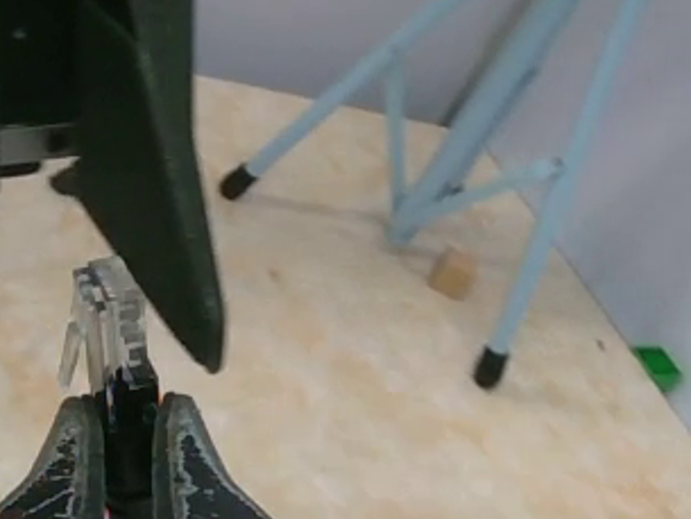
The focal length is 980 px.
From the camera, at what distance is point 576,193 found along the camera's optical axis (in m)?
0.931

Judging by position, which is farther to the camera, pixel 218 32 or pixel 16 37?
pixel 218 32

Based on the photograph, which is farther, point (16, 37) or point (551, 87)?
point (551, 87)

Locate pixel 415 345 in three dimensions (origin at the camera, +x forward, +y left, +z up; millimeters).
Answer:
(678, -44, -58)

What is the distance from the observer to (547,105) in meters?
0.957

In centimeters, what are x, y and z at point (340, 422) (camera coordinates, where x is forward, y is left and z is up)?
(58.2, 0.5, -9.6)

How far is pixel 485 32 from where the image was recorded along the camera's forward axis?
38.44 inches

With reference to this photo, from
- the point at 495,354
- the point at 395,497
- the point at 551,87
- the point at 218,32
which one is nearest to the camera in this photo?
the point at 395,497

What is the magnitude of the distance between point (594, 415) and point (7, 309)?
41.5 centimetres

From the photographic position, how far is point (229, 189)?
695 mm

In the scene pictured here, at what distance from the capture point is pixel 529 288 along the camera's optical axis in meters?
0.657

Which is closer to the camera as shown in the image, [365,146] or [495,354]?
[495,354]

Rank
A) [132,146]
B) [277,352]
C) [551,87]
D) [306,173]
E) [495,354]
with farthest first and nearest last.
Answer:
[551,87]
[306,173]
[495,354]
[277,352]
[132,146]

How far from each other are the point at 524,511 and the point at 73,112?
0.461m

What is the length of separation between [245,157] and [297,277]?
0.132m

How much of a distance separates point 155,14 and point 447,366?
51.8cm

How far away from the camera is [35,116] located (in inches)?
8.48

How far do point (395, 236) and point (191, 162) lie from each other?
55.9 cm

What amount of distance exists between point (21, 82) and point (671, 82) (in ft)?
2.446

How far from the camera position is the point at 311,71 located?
92.8 centimetres

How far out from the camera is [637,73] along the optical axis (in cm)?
89.6

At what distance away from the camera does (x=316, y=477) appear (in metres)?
0.540

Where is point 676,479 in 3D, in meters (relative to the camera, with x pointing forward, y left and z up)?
(0.709, -0.220, -0.150)
